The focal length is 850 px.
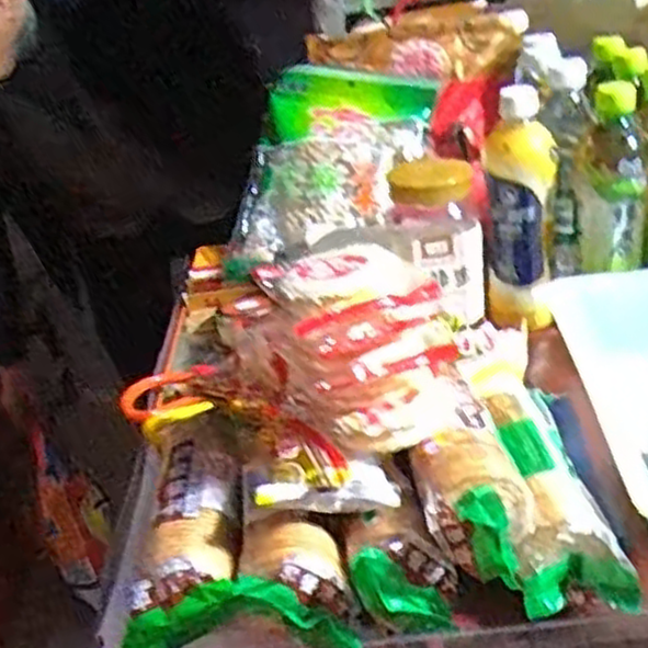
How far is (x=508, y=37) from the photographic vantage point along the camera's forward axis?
3.070 feet

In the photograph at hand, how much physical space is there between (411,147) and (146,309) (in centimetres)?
54.7

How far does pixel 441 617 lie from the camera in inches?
19.27

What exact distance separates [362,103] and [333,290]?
21.72 inches

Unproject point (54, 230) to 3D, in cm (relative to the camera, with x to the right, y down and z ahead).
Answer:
(-33.9, -11.7, 106.5)

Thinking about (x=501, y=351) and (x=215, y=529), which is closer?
(x=215, y=529)

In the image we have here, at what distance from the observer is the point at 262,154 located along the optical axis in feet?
3.15

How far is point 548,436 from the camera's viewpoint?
560 mm

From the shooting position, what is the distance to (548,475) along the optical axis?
520 mm

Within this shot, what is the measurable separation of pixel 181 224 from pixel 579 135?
56.3 centimetres

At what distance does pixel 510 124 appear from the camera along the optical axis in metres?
0.76

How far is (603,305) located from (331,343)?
39.2cm

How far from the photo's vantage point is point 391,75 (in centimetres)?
99.0

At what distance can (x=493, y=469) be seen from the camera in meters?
0.48

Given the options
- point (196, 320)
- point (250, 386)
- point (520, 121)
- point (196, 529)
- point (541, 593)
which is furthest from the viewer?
point (196, 320)

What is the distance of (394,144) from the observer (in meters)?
0.92

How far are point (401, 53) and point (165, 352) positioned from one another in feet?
1.46

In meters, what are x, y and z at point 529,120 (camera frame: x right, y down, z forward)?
(0.181, -0.180, 0.751)

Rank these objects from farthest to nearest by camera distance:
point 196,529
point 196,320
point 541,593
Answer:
point 196,320 > point 196,529 > point 541,593

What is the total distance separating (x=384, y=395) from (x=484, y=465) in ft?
0.24

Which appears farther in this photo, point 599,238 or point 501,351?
point 599,238

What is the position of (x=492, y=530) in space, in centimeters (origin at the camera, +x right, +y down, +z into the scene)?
(9.2, 11.2, 46.1)
